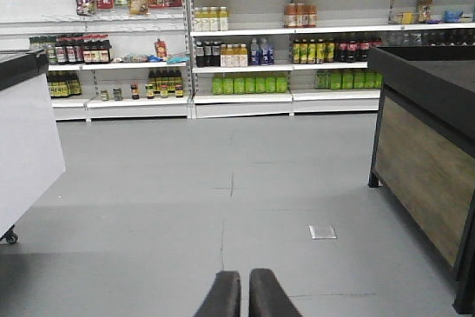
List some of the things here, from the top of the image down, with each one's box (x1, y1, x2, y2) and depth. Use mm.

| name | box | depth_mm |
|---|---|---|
| yellow bottle | [219, 7, 228, 31] | 3669 |
| green bottle | [330, 69, 342, 90] | 4040 |
| green bottle | [342, 69, 354, 89] | 4039 |
| green bottle | [266, 74, 276, 94] | 3999 |
| green bottle | [234, 75, 245, 95] | 4001 |
| green bottle | [212, 76, 223, 95] | 4001 |
| green bottle | [245, 76, 256, 94] | 4010 |
| green bottle | [276, 76, 287, 93] | 4014 |
| green bottle | [223, 76, 234, 95] | 4003 |
| green bottle | [255, 76, 266, 94] | 4008 |
| small jar | [160, 84, 168, 98] | 3967 |
| white store shelf | [193, 93, 293, 104] | 3937 |

